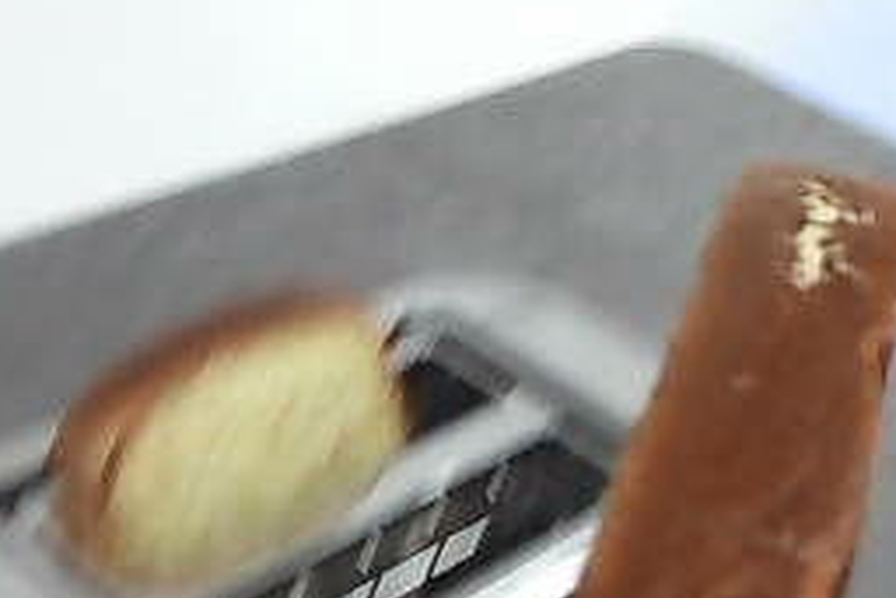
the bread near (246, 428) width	63 mm
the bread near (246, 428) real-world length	101 mm
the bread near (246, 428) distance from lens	420 mm
